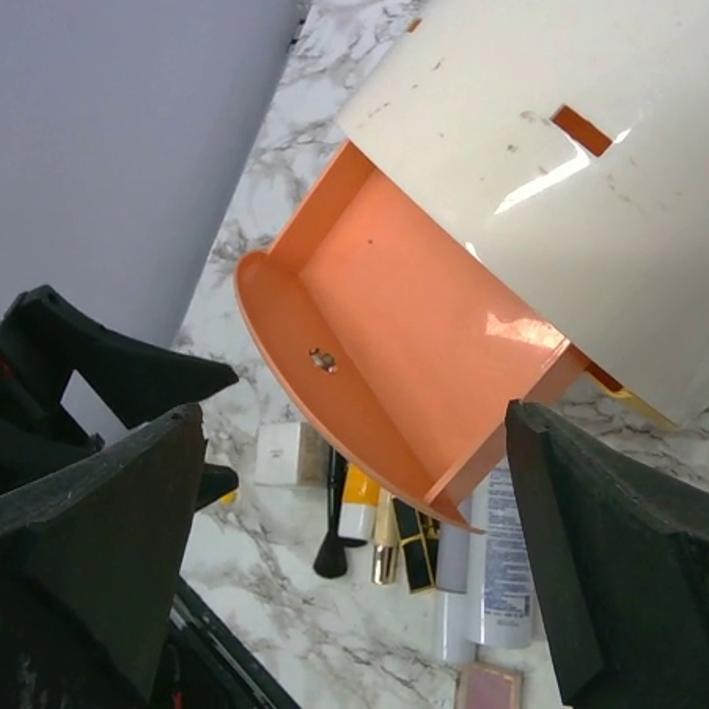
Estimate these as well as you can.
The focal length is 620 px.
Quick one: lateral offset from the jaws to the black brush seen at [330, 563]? Left by 0.037 m
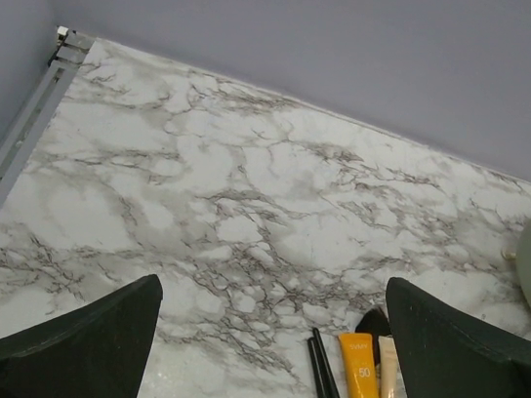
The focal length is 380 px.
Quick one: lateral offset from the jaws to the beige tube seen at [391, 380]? Right by 0.130 m
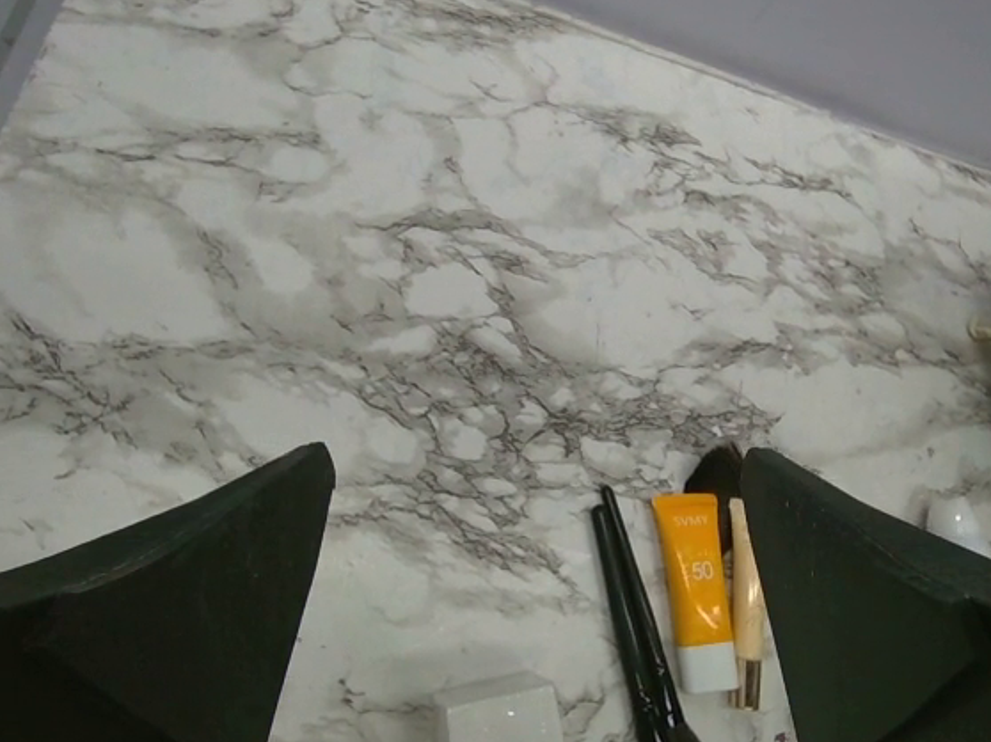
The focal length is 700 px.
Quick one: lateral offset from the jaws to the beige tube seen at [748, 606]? Right by 0.119 m
